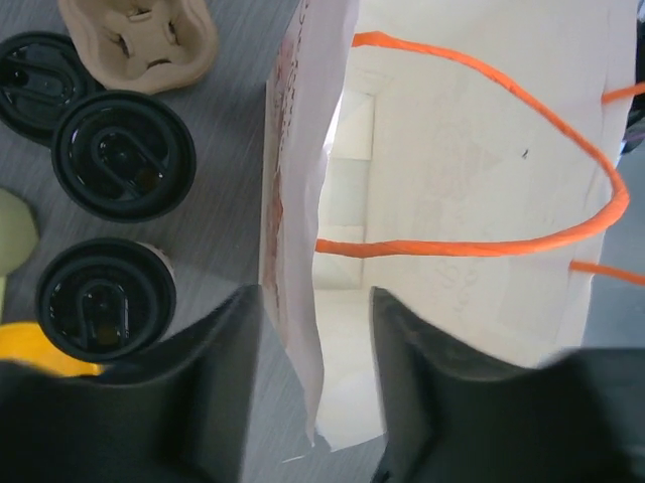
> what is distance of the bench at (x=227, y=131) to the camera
Roughly 15.0 inches.
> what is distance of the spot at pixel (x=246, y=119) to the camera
Roughly 15.1 inches.
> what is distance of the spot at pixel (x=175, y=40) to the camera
Roughly 13.7 inches.
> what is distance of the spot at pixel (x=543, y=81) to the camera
Roughly 7.9 inches.
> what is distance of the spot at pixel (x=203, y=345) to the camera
Roughly 3.4 inches.
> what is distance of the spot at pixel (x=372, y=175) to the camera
Roughly 16.6 inches.
